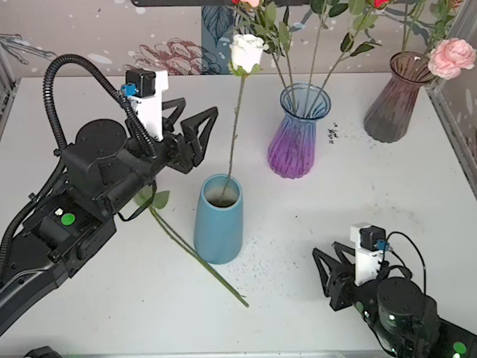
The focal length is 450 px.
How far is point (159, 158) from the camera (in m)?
0.588
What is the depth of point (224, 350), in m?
0.810
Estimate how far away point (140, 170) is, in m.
0.570
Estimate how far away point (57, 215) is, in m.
0.515
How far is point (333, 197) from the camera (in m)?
1.006
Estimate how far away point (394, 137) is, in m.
1.085
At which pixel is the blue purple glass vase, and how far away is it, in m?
(292, 146), 1.098 m
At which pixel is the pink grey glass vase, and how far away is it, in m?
(388, 117), 1.072 m
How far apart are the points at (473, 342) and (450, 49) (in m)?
0.493
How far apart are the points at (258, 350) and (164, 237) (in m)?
0.281
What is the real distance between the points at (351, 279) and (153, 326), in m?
0.371
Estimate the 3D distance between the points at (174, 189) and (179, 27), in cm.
42.6
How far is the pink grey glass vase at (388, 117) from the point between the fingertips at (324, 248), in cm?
41.9
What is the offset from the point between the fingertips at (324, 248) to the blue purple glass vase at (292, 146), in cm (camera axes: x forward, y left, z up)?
29.2, -0.5, 16.3
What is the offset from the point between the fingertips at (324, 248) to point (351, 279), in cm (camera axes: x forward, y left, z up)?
-10.5, -1.3, -1.9
